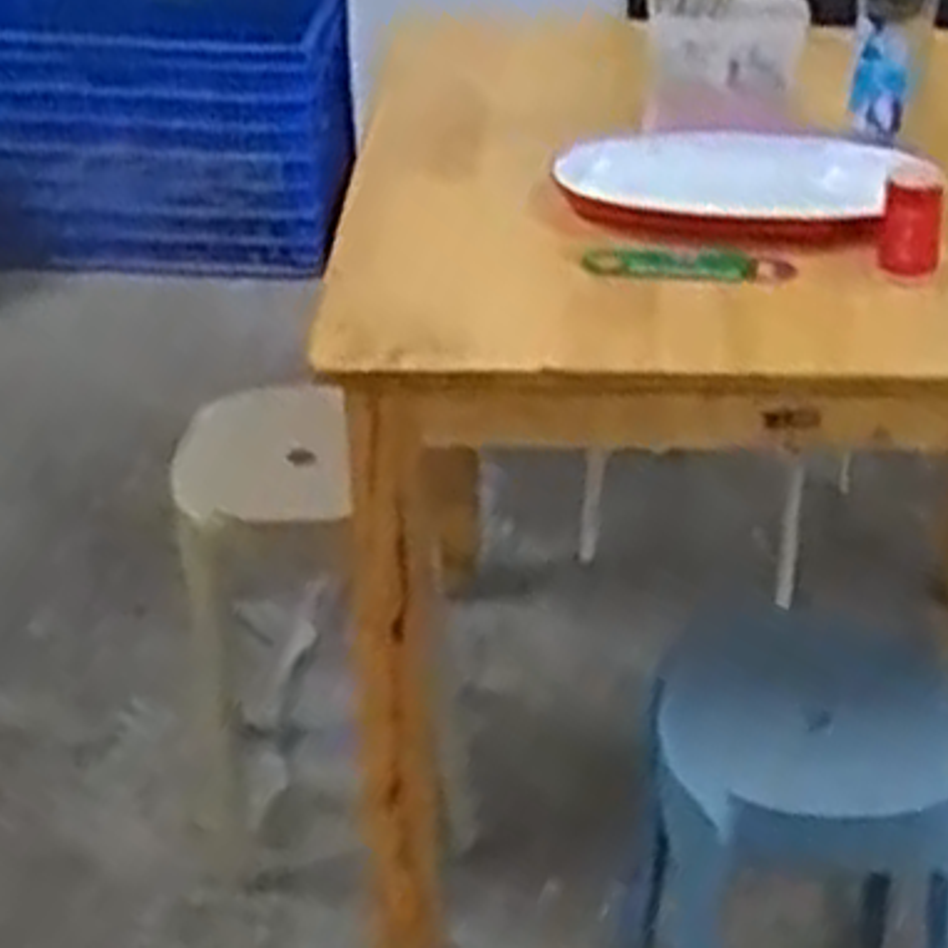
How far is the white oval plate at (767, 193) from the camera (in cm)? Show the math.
Edges: (559, 153), (937, 172)
Real size ≈ 32.7 cm
Size in the image = √((937 − 559)² + (172 − 153)²) = 378 px
Focal length ≈ 1820 px
Depth = focal length × real size / size in the image = 1820 × 32.7 / 378 = 157.4 cm
